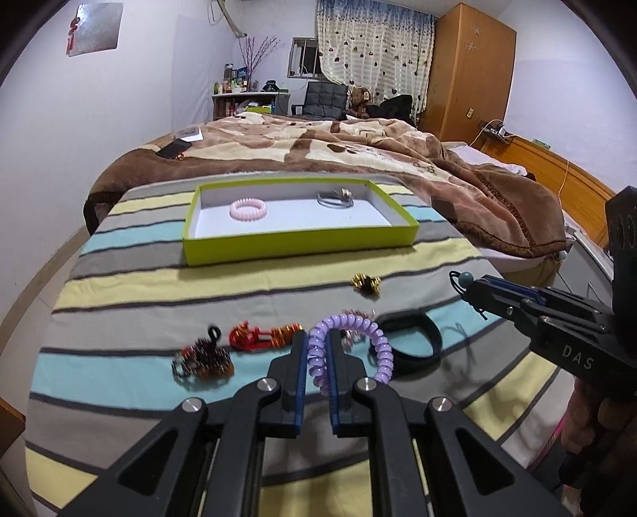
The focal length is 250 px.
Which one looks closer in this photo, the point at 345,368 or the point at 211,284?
the point at 345,368

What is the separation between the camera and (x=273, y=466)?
0.366ft

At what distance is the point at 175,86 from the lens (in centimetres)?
133.8

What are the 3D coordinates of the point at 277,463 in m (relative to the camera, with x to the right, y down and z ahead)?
(-0.023, 0.114, 0.113)

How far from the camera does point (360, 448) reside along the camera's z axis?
125 mm

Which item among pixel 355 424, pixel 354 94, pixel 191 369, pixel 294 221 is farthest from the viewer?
pixel 354 94

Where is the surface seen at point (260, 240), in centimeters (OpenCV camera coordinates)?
(-5.4, -3.3, 23.9)

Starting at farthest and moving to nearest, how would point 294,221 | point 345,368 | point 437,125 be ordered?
point 437,125
point 294,221
point 345,368

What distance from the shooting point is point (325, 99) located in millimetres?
2094

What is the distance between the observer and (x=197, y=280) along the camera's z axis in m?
0.22

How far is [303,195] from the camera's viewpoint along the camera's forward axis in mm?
377

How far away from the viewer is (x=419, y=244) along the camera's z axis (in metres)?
0.31

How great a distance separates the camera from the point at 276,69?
2.02m

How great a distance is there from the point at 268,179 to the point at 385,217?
190mm

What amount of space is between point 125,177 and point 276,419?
0.84 metres

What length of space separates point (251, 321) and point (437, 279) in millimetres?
213

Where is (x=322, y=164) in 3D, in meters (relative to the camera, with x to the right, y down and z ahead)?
(0.022, -0.349, 0.725)

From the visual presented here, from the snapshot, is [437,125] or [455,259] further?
[437,125]

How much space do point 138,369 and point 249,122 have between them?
1.48 m

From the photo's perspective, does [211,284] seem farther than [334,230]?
No

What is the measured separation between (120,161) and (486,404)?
105.2cm

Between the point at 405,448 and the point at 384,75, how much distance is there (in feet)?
9.62

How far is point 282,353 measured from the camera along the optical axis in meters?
0.18
